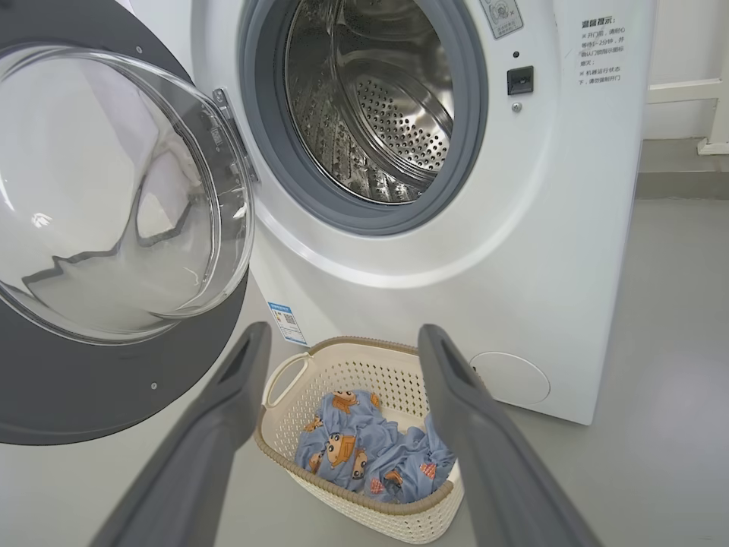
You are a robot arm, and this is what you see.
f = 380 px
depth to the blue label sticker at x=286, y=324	76.7 centimetres.
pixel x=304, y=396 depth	57.6 centimetres.
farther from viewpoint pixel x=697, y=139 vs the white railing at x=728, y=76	Pixel x=697, y=139.
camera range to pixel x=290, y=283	67.3 centimetres.
